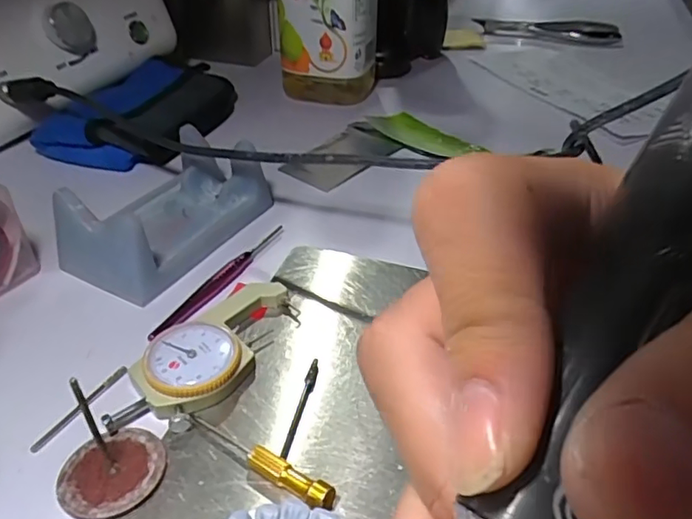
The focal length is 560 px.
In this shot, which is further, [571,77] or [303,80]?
[571,77]

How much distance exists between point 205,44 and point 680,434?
1.858 feet

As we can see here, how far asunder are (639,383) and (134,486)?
0.557 ft

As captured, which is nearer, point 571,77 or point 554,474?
point 554,474

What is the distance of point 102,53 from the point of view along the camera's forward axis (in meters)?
0.432

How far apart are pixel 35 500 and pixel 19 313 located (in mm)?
105

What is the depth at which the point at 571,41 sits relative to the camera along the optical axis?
63.5 centimetres

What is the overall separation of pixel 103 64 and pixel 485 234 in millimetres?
431

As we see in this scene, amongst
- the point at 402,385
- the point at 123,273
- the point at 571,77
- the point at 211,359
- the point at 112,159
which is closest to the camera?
the point at 402,385

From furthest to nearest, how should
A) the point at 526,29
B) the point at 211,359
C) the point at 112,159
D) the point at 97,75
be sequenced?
the point at 526,29
the point at 97,75
the point at 112,159
the point at 211,359

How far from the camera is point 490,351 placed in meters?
0.084

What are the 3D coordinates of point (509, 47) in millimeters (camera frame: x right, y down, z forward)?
(185, -240, 633)

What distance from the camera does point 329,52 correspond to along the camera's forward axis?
44.1cm

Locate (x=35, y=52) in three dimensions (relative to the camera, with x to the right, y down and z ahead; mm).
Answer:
(-221, -147, 399)

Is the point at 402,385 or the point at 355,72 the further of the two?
the point at 355,72

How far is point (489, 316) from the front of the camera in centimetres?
8.5

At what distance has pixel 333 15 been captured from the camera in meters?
0.422

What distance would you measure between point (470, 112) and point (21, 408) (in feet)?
1.243

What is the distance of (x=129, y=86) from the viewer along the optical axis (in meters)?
0.454

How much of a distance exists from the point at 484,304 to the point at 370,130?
0.339 metres

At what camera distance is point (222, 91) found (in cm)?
47.2

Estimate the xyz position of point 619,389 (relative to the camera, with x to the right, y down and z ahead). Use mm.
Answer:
(37, 18, 76)

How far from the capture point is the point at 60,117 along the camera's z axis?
1.256 feet
